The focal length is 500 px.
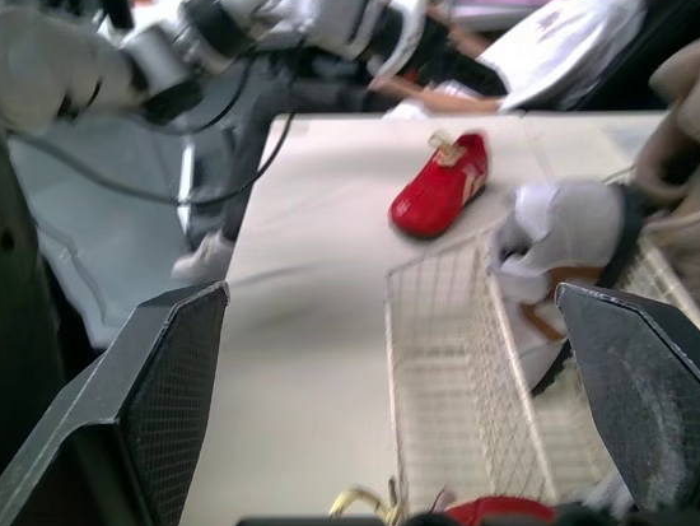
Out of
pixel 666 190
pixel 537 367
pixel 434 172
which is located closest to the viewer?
pixel 666 190

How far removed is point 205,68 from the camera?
40.6 centimetres

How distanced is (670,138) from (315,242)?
0.36m

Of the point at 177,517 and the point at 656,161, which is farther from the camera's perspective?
the point at 656,161

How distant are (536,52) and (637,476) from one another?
0.97 meters

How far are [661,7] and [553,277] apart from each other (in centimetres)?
79.7

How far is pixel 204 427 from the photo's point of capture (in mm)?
85

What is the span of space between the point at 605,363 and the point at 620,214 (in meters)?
0.21

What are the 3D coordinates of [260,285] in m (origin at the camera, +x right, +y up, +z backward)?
(-0.090, -0.023, -0.498)

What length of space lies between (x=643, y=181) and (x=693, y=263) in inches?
1.99

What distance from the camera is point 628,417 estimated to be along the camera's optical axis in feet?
0.25

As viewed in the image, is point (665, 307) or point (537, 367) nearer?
point (665, 307)

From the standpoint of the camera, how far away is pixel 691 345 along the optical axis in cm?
6.9

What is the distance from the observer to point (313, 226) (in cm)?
56.4

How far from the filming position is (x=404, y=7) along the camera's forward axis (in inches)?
15.29

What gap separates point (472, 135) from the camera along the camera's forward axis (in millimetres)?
583

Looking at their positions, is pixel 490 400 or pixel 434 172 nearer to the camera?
pixel 490 400

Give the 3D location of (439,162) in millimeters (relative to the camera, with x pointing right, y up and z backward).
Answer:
(99, 112, -554)

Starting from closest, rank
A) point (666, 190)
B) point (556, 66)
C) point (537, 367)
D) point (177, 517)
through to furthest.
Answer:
point (177, 517) < point (666, 190) < point (537, 367) < point (556, 66)

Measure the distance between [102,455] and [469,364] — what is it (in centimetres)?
38.5

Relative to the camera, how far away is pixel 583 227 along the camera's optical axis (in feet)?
0.86

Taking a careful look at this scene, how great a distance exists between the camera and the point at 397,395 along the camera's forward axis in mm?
399

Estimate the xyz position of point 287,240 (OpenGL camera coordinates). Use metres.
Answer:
(-0.070, 0.025, -0.549)
